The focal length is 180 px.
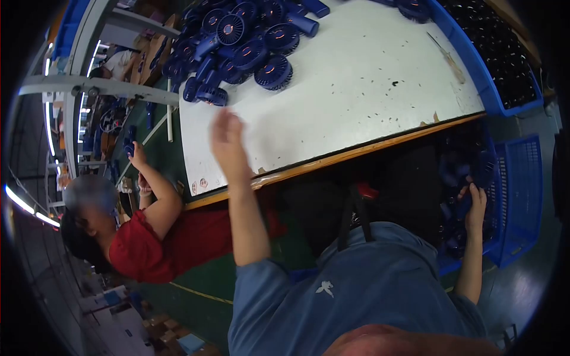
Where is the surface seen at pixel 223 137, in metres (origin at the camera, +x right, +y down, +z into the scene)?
(-0.112, -0.067, 0.298)

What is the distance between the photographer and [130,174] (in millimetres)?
1020

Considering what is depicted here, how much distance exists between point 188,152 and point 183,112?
15.4 centimetres

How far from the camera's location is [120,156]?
1.181 metres

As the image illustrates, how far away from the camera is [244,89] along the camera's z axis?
0.439 meters

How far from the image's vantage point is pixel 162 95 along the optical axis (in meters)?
0.508

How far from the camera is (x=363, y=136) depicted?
1.073ft

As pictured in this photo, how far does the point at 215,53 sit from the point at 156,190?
1.661 feet

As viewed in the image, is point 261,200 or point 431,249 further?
point 261,200

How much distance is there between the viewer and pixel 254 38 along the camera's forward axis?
36.2 cm

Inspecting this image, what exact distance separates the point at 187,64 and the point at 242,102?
321 mm

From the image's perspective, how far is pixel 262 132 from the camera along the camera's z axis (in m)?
0.418

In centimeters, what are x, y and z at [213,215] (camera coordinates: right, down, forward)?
(-30.7, 16.0, 69.2)

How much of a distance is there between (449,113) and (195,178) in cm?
69.9

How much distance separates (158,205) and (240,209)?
390 mm

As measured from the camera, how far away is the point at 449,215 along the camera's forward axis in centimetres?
53.9

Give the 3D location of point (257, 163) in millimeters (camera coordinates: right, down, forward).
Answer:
(-72, -29, 428)

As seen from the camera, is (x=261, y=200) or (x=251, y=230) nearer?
(x=251, y=230)

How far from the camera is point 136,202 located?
2.991ft

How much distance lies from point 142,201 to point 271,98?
2.616ft
